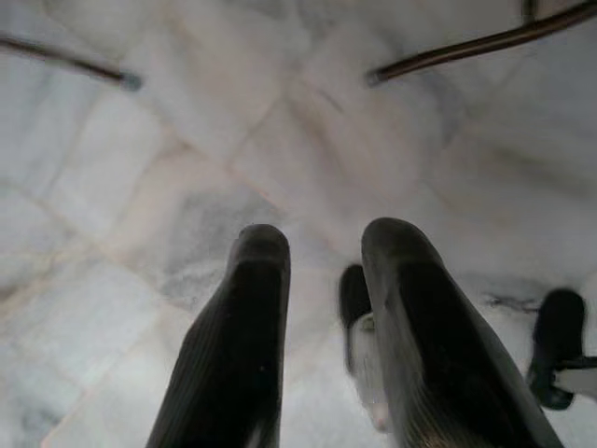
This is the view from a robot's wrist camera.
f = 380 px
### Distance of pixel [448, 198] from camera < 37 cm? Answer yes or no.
no

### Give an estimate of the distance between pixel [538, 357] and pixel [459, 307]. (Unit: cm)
roughly 64.6 cm

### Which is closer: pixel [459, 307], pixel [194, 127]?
pixel [459, 307]

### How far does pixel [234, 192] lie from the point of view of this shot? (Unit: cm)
roughly 64.4 cm

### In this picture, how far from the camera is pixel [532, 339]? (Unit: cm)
roughly 61.0 cm

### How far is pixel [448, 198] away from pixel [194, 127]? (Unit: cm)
roughly 44.2 cm

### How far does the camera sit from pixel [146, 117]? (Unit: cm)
roughly 65.7 cm

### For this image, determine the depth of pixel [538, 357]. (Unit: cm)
roughly 58.5 cm

